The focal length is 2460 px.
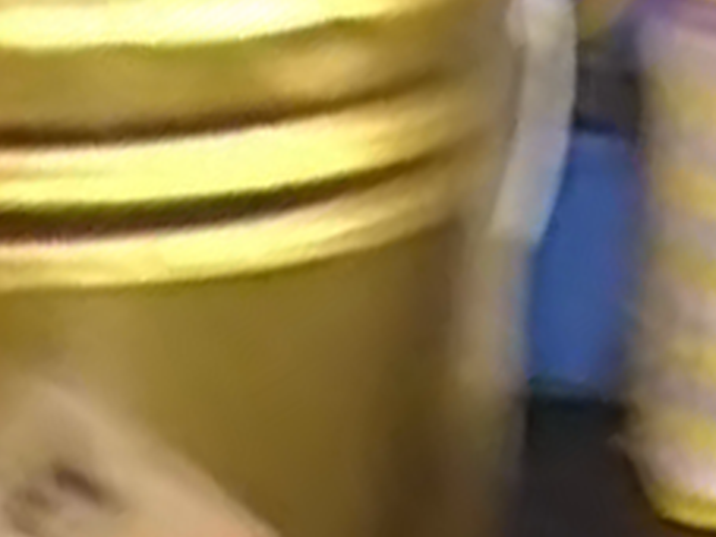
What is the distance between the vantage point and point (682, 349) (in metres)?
1.347

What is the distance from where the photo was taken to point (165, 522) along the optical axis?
733mm

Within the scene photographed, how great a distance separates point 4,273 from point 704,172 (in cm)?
66.5

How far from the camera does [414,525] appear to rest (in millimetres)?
804

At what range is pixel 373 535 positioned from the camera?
0.795 m

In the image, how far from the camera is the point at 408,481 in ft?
2.603

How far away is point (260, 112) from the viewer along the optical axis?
71.0cm

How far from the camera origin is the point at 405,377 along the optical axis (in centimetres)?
78.0

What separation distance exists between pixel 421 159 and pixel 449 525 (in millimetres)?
132

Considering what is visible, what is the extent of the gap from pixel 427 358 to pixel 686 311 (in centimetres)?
57.4

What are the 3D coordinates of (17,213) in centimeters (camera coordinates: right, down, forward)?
(-9.7, -1.6, 69.8)

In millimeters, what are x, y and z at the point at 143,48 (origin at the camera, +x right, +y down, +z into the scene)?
(-60, -61, 691)

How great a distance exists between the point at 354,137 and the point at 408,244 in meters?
0.049

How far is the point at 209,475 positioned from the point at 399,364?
70mm

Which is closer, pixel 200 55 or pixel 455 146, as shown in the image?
pixel 200 55

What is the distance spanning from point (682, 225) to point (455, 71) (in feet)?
1.904

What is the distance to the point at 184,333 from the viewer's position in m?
0.728

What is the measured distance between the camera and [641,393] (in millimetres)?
1366

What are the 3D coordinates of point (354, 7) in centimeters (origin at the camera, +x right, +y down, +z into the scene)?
(-0.1, -7.5, 71.4)
